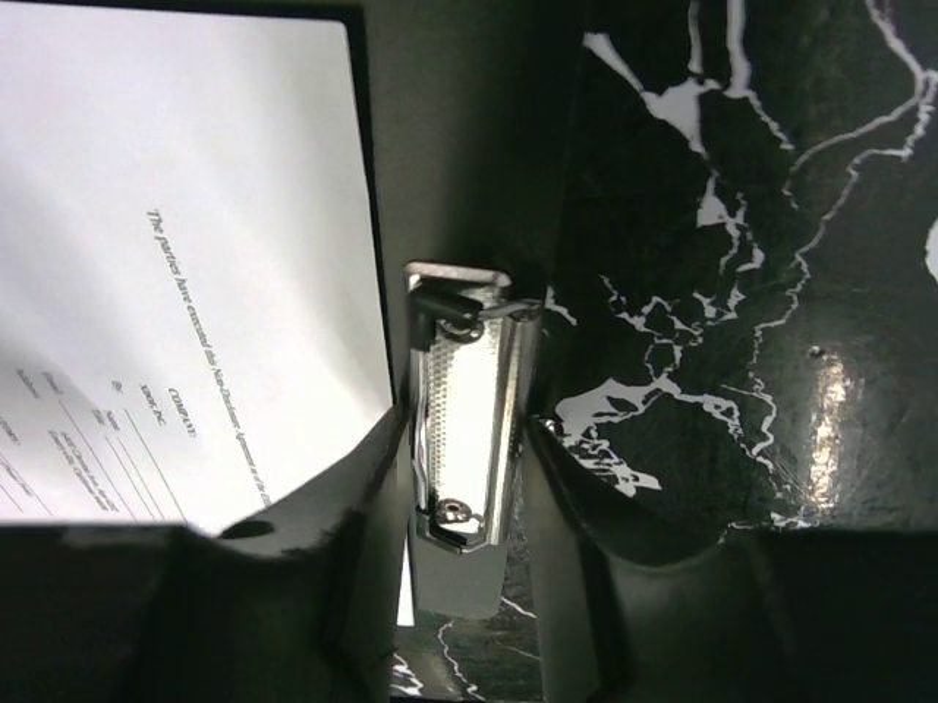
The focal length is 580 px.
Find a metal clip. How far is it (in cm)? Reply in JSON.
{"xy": [474, 336], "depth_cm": 12.2}
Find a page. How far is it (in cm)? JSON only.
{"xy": [194, 362], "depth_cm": 15.2}
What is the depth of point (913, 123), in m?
0.09
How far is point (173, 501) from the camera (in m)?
0.20
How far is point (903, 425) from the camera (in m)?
0.13
